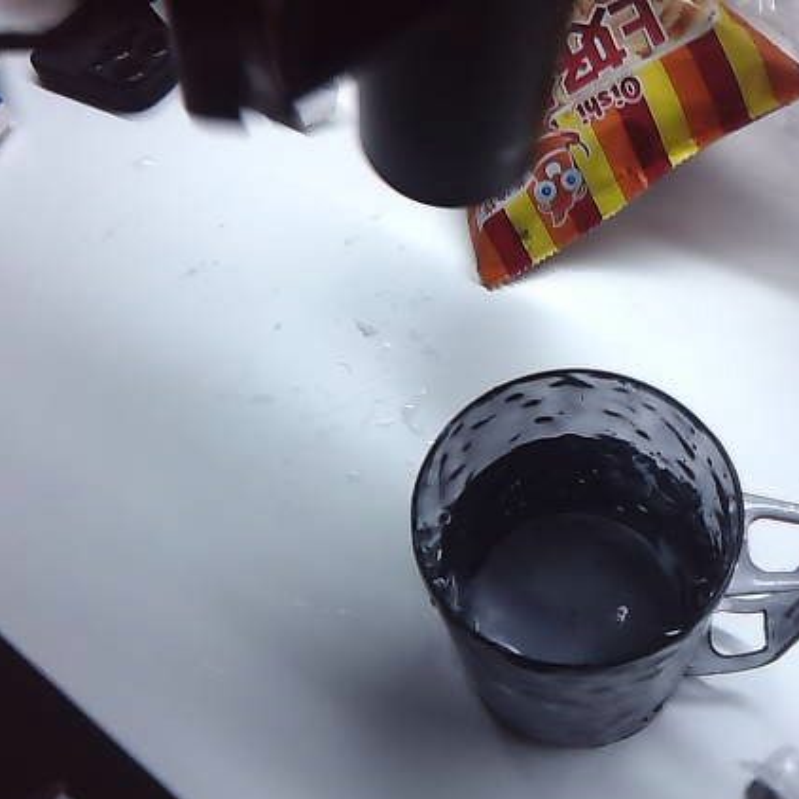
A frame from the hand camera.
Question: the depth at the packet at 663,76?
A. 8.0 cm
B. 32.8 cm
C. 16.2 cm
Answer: B

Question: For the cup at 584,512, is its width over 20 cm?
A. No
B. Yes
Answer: A

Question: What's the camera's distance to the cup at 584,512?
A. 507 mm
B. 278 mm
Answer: B

